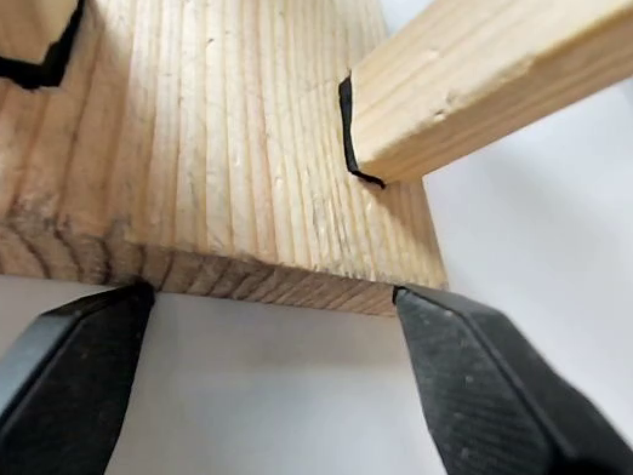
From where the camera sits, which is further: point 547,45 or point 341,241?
point 341,241

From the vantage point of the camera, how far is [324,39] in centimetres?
13.9

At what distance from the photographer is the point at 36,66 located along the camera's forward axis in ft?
0.24

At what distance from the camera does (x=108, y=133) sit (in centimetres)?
7.8

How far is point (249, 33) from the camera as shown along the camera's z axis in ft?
0.39

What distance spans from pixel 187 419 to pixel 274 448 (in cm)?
2.3

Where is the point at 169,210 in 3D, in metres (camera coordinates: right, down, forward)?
(-0.031, -0.006, 0.077)

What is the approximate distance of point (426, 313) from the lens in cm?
8.2

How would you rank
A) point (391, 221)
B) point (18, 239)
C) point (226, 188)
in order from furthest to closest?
point (391, 221), point (226, 188), point (18, 239)

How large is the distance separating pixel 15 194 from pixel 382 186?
0.307 ft

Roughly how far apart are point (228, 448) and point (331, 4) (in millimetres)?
157

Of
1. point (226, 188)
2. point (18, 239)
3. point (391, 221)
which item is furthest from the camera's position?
point (391, 221)

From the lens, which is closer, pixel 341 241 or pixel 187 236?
pixel 187 236

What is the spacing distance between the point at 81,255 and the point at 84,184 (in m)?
0.01

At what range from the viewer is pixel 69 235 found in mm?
65

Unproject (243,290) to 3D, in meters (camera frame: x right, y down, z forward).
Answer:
(-0.020, 0.014, 0.097)

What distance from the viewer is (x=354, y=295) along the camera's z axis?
107mm

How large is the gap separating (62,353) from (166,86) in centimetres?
6.6

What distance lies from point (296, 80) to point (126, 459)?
0.372 feet

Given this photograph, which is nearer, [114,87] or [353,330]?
[114,87]

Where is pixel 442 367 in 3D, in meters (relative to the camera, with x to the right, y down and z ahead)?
(0.025, 0.026, 0.075)

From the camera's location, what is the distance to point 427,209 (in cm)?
12.7

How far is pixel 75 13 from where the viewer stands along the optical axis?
0.09m
